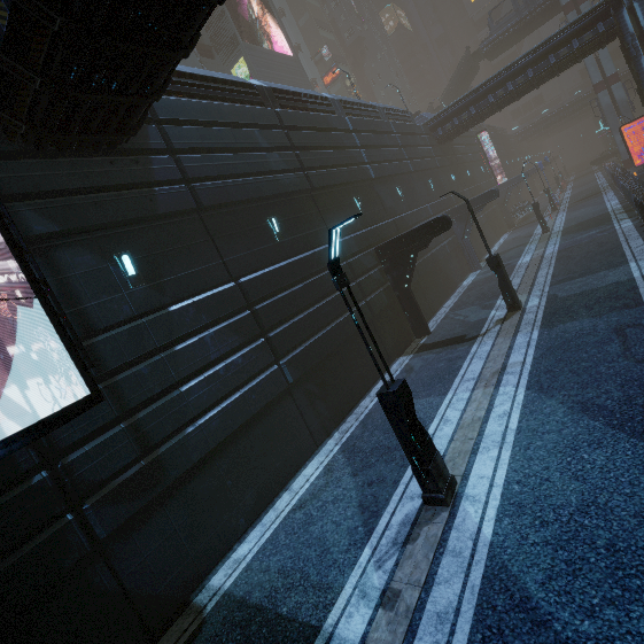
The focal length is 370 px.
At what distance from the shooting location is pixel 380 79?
7231cm

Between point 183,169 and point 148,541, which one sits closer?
point 148,541

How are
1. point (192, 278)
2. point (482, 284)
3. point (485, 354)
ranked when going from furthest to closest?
point (482, 284) → point (485, 354) → point (192, 278)

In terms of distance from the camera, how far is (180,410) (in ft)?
28.6

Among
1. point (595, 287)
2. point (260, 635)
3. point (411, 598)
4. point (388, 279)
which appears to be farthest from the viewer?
point (388, 279)

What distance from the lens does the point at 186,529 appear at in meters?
8.35

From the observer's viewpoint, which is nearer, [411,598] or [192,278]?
[411,598]

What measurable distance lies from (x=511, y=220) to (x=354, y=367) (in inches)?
1390

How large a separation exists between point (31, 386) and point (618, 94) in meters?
56.3

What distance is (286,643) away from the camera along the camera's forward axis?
6.01 metres

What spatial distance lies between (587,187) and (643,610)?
52009mm

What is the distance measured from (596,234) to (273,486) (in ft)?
73.2

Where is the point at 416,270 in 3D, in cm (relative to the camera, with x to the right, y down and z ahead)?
(527, -293, 2064)

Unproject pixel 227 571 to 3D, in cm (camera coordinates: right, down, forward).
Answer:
(-211, 554, 833)

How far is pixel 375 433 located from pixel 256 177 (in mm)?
9567

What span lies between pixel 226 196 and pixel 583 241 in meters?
20.2

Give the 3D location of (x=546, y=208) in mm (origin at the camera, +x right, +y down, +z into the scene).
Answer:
(26221, -13329, 43085)

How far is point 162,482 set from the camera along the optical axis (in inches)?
316

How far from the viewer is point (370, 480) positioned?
9.07m

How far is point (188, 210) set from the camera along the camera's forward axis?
10.4 m

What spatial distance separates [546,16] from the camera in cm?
4300

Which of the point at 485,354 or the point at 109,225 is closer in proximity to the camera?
the point at 109,225

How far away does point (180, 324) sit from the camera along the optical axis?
9298 millimetres
